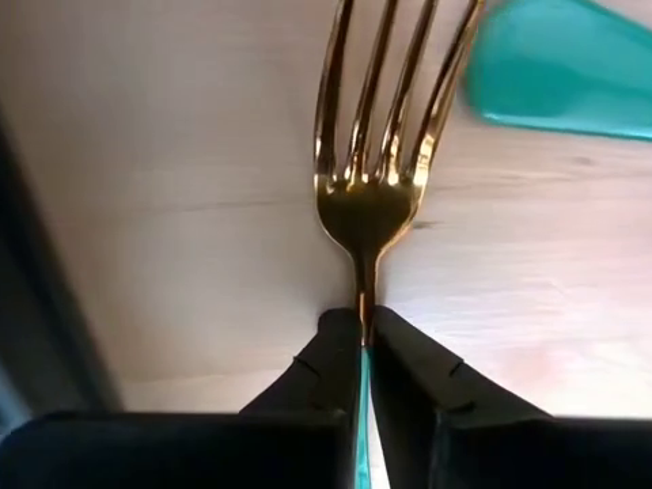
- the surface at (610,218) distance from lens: 0.093 m
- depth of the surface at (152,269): 0.088 m
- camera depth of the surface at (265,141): 0.077 m
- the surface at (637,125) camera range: 0.082 m
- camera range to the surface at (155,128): 0.074 m
